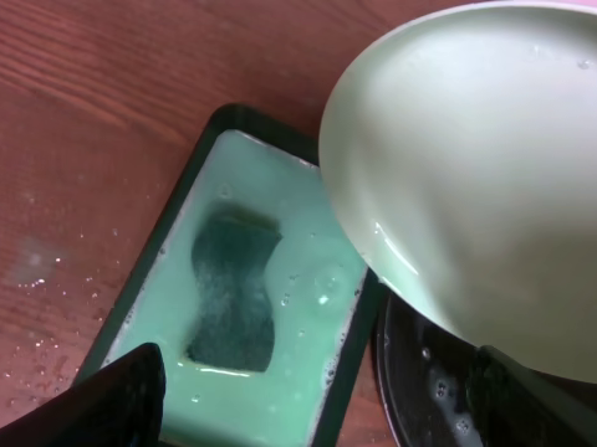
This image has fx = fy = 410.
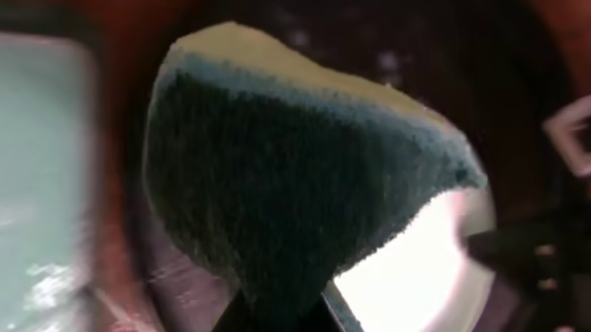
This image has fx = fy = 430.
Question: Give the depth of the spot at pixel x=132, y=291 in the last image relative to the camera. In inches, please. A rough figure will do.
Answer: 9

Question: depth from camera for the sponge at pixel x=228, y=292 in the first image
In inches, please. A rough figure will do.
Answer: 13

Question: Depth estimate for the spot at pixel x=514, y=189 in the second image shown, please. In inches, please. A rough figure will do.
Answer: 14

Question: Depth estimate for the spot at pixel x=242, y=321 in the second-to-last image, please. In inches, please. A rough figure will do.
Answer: 13

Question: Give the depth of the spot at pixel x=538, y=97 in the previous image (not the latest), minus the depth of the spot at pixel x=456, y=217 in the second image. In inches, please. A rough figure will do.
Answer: -7

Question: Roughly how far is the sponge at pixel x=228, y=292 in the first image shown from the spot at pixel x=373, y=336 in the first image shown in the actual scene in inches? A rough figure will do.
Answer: 5

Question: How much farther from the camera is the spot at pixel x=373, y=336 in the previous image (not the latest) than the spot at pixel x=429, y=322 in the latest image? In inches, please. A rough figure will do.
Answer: 2

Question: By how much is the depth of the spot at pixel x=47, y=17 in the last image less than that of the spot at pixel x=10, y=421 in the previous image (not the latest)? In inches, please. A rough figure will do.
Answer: 3

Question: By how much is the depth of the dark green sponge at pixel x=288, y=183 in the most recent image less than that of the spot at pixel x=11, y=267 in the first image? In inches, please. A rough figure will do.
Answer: 9

